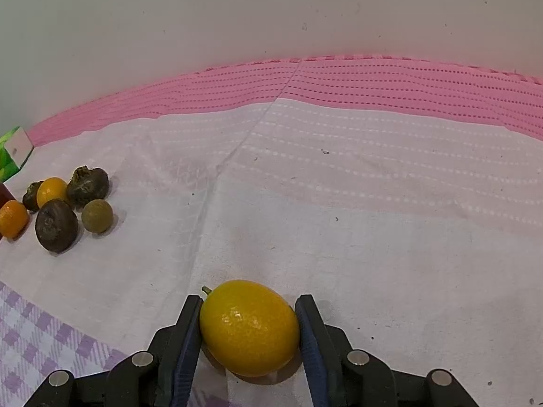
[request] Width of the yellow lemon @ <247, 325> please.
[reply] It's about 0.034 meters across.
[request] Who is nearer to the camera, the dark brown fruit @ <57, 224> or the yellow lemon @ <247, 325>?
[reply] Pretty sure it's the yellow lemon.
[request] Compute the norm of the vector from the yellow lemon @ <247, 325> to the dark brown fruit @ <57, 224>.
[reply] ~0.176 meters
